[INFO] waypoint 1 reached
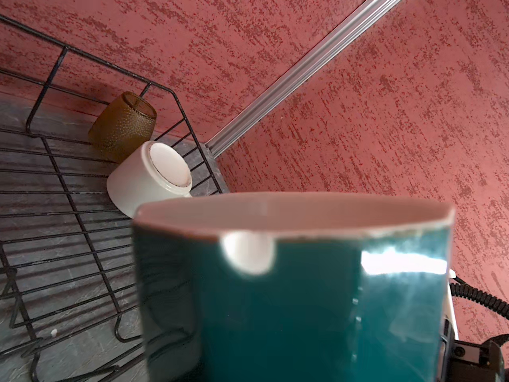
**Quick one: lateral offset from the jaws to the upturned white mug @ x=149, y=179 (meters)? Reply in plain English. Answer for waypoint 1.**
The left/right displacement of the upturned white mug @ x=149, y=179 relative to the tool tip is 0.178 metres left.

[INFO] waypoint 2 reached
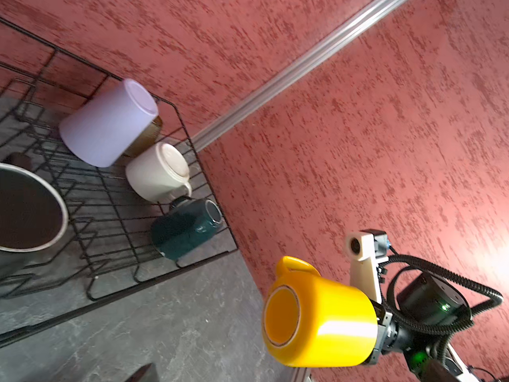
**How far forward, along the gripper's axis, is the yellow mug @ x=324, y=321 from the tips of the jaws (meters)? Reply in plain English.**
In the pointing direction, the distance still to close between the jaws and the yellow mug @ x=324, y=321 is 0.112 metres.

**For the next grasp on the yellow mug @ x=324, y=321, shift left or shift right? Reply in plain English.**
For alignment with the yellow mug @ x=324, y=321, the direction of travel is right.

